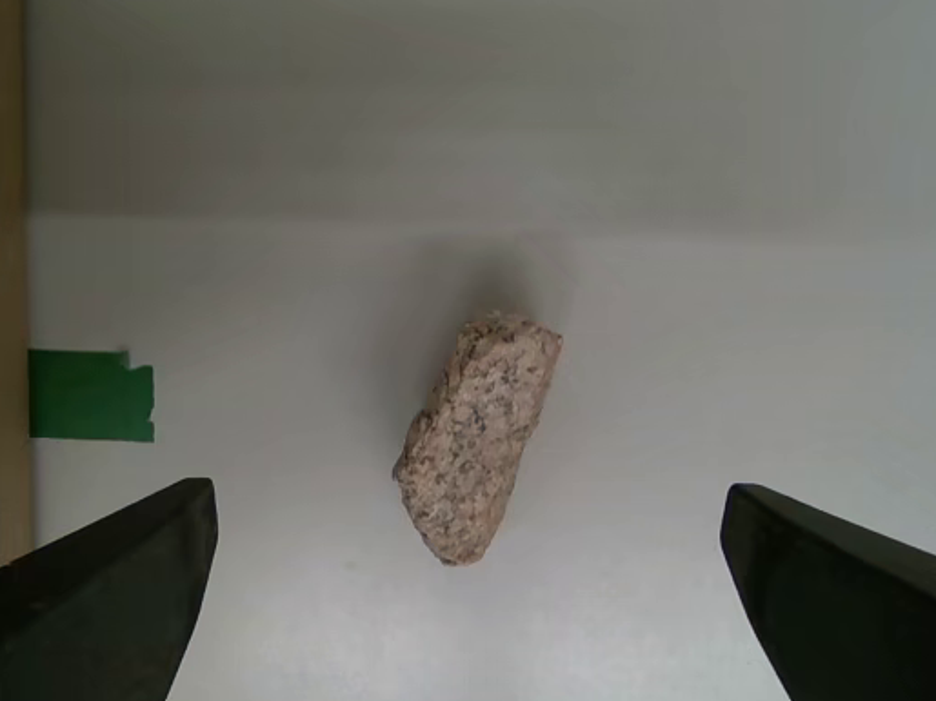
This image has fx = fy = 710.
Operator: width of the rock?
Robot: The true width of the rock is 2.8 cm.
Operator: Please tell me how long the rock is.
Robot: The physical length of the rock comes to roughly 6.2 cm.
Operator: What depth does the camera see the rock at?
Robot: The rock is at a depth of 16.8 cm.
